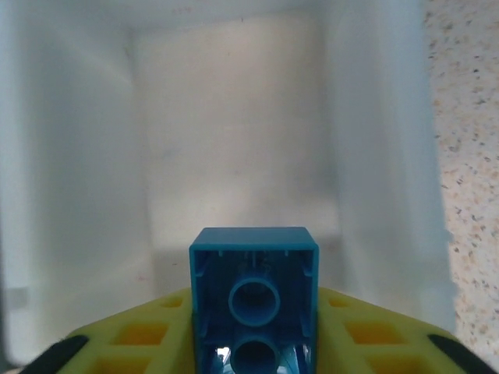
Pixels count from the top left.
**Question:** Say the move that gets the fingers lined up with the blue brick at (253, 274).
**Answer:** left: 0.1 centimeters and up: 1.8 centimeters

**Question:** If the hand keeps moving straight where it points, how far until the fingertips are level with the white bin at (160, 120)?
**Answer:** 9.3 centimeters

**Question:** left/right + up/down from the gripper axis to the white bin
**Answer:** left: 5.0 centimeters and up: 3.4 centimeters

